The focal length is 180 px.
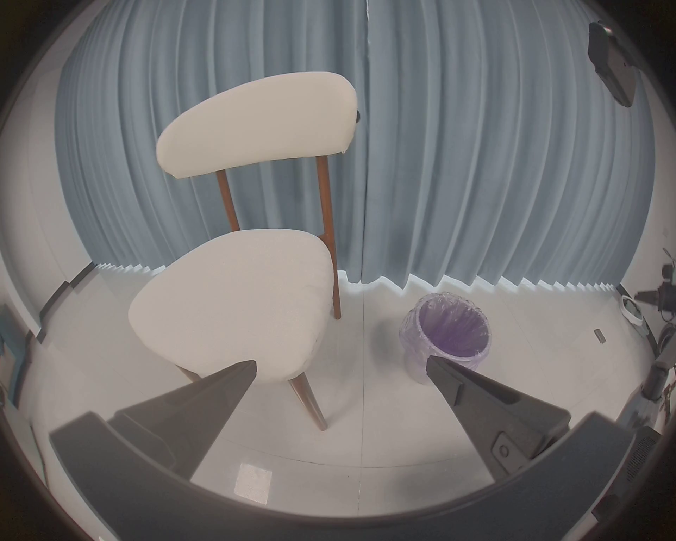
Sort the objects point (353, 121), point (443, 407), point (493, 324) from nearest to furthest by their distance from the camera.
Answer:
1. point (353, 121)
2. point (443, 407)
3. point (493, 324)

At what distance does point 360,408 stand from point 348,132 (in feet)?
2.262

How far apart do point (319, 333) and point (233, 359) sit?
0.111 meters

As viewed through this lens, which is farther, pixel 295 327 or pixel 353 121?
pixel 353 121

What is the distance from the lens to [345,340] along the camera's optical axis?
0.678 meters

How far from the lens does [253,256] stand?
1.139 feet

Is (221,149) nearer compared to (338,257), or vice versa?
(221,149)

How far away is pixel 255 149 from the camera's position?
1.184 feet

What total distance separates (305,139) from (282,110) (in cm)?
8.0

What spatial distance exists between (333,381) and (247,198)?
807 millimetres

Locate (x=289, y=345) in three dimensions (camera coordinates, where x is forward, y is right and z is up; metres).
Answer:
(0.197, -0.056, -0.086)

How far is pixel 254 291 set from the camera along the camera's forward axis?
0.877ft

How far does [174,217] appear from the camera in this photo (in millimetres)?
752

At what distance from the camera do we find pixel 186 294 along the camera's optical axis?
0.854 ft

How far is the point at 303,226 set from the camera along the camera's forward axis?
79.5 cm

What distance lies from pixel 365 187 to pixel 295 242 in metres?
0.384

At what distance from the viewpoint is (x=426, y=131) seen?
473 millimetres

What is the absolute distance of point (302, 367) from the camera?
188 millimetres

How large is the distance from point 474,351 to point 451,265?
0.611 m

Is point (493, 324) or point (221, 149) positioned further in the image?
point (493, 324)

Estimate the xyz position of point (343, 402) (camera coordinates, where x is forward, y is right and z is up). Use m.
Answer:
(0.493, 0.018, -0.410)

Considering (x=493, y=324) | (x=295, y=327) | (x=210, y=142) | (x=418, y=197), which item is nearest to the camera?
(x=295, y=327)

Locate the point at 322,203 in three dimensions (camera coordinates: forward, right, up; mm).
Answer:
(458, -41, 175)
